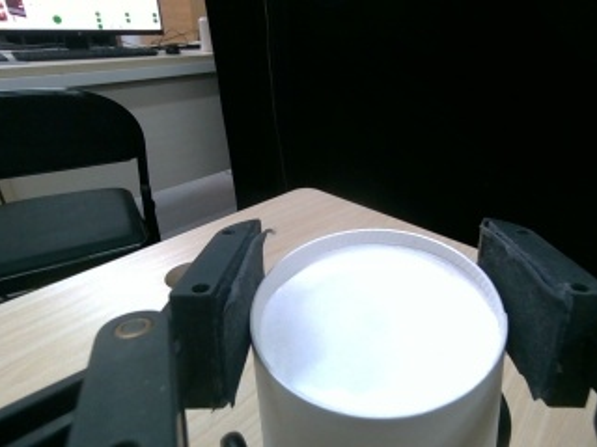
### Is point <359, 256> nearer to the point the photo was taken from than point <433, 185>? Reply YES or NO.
YES

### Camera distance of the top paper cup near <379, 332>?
roughly 81mm

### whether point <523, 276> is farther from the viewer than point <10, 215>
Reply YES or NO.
NO

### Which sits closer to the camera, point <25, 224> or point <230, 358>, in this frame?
point <230, 358>

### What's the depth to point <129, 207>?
roughly 1121mm

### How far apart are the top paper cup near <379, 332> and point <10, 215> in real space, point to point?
roughly 1253mm

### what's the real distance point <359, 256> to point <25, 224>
roughly 1158mm

